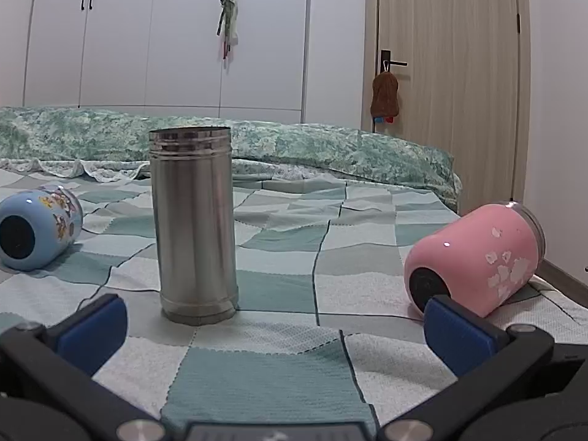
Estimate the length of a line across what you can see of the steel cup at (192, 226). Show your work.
Physical span: about 6.1 cm
Edges: (155, 228), (234, 224)
Span in the image = sqrt((234 - 155)^2 + (228 - 224)^2) = 79 px
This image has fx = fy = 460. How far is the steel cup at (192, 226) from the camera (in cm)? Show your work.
Distance = focal length * physical span / span in the image = 460 * 6.1 / 79 = 35.5 cm
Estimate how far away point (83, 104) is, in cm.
246.0
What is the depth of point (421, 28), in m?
2.203
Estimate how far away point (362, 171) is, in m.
1.132
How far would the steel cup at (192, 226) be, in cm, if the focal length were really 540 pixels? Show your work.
Distance = focal length * physical span / span in the image = 540 * 6.1 / 79 = 41.7 cm
